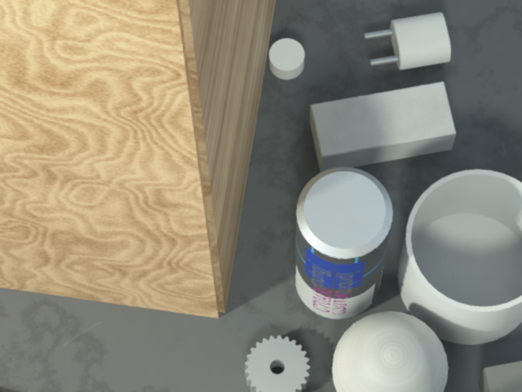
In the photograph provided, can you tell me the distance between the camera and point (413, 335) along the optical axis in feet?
3.24

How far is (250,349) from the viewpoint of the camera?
3.395ft

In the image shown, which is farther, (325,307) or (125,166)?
(325,307)

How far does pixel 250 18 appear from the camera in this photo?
946 millimetres

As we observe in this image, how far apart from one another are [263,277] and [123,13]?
432 millimetres

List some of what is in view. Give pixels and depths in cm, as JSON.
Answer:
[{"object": "ball", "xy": [390, 356], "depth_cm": 97.8}, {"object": "can", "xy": [341, 241], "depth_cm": 93.3}]

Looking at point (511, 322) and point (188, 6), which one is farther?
point (511, 322)

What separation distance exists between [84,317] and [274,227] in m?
0.13

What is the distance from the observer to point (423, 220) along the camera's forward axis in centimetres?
105.0

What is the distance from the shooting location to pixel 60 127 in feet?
2.57

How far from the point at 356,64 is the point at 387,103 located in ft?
0.17

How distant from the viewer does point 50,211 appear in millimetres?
904

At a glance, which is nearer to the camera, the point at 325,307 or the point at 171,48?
the point at 171,48

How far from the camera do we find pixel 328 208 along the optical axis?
939 millimetres

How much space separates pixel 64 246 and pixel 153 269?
0.178 feet

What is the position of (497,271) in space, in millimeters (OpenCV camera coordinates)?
(147, 47, 1062)

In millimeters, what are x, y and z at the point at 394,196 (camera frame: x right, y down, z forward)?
(84, 0, 1083)

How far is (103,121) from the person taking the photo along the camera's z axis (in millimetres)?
767
